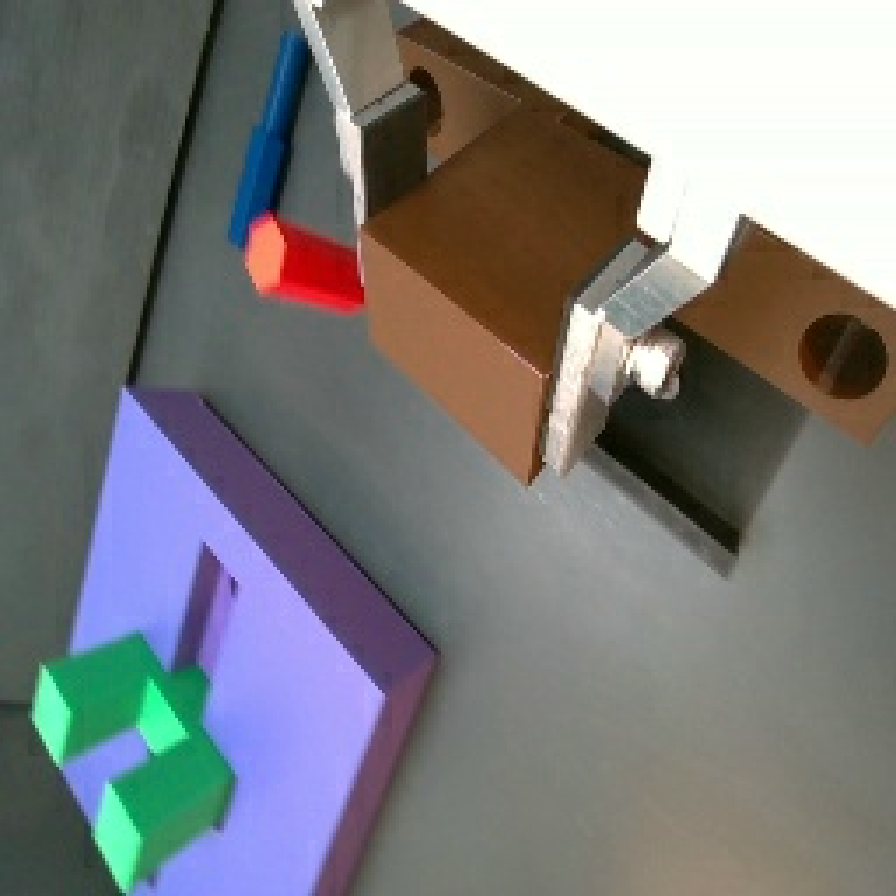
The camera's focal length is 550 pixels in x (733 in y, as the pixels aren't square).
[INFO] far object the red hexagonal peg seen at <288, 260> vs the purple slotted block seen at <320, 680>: the purple slotted block
